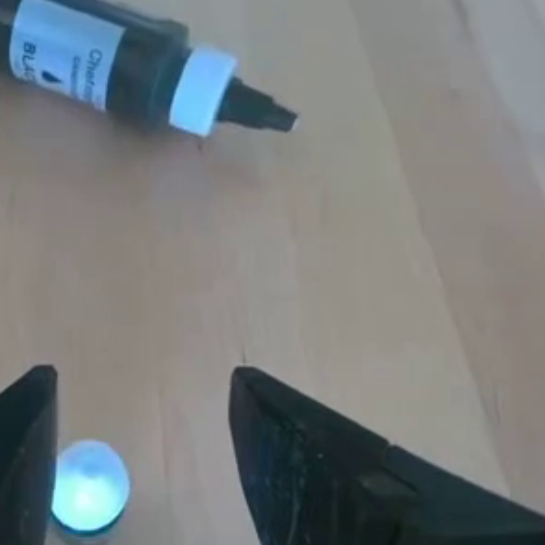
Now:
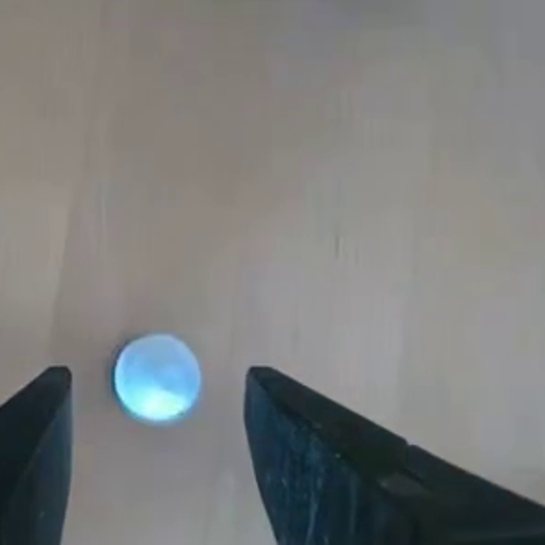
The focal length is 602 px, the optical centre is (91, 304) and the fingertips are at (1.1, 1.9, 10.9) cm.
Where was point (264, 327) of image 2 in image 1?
[185, 444]
